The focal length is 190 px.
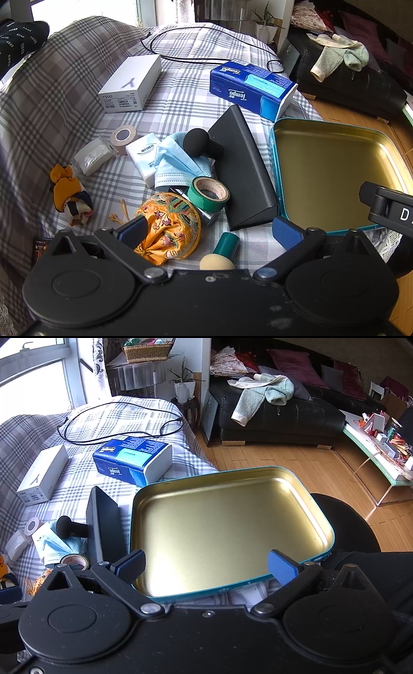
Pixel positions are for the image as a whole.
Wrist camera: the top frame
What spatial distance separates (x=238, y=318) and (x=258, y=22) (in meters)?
1.313

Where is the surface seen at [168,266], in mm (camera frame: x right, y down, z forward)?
(-51, 113, 205)

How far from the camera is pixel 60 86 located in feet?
0.824

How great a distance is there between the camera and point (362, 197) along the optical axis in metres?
0.125

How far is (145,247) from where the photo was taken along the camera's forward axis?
19.1cm

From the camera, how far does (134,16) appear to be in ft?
3.181

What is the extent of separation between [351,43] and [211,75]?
3.744ft

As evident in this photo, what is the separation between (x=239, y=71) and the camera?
1.141 ft

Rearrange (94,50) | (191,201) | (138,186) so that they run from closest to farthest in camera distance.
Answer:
(191,201)
(138,186)
(94,50)

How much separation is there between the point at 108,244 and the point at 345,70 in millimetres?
1257

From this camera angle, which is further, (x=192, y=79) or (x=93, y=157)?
(x=192, y=79)

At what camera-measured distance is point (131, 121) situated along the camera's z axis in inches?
13.58

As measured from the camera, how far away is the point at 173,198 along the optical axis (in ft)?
0.701

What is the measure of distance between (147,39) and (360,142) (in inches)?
28.09

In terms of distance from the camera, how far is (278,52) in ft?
3.572

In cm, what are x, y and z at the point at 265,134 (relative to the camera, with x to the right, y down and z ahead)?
(9.4, -6.4, 32.8)

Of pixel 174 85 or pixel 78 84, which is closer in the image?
pixel 78 84
